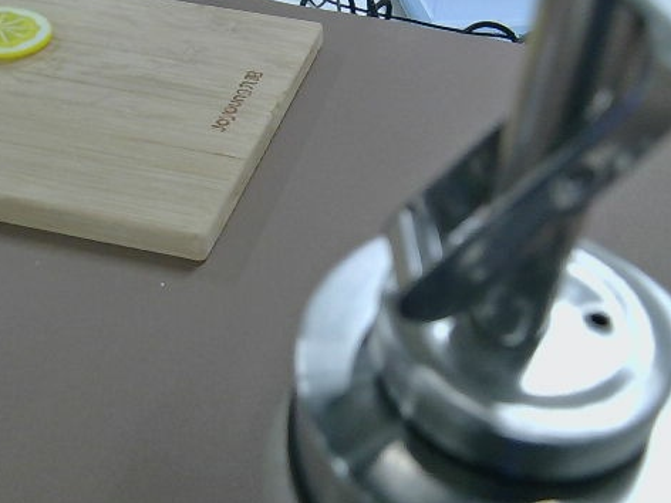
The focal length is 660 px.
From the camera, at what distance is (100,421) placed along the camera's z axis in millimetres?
249

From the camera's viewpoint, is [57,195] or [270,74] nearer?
[57,195]

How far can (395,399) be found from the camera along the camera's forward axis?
11.1 cm

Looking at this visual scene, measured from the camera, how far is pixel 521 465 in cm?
10.4

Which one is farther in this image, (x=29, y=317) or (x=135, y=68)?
(x=135, y=68)

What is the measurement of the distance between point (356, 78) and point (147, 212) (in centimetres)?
19.7

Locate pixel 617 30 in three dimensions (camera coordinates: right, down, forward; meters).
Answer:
(0.036, -0.028, 0.084)

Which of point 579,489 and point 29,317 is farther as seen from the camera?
point 29,317

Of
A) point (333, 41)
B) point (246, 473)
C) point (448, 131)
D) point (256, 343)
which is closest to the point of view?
point (246, 473)

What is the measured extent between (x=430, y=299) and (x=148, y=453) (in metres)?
0.172

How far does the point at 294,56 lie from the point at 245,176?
0.124 m

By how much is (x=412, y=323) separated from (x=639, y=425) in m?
0.040

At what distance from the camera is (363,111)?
1.375ft

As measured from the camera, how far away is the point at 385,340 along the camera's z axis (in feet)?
0.371

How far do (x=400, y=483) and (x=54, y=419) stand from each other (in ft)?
0.609

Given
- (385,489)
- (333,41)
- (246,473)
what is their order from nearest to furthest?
(385,489) < (246,473) < (333,41)

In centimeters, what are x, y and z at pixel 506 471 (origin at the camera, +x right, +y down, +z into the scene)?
(2.8, 3.5, 10.5)

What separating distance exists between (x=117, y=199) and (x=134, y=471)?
137 millimetres

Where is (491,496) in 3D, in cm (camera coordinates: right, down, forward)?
(2.5, 4.0, 10.5)

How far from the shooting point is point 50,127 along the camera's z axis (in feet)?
1.180

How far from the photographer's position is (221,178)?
334 mm

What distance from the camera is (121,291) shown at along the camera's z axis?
0.974 ft

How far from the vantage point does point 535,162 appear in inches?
3.72
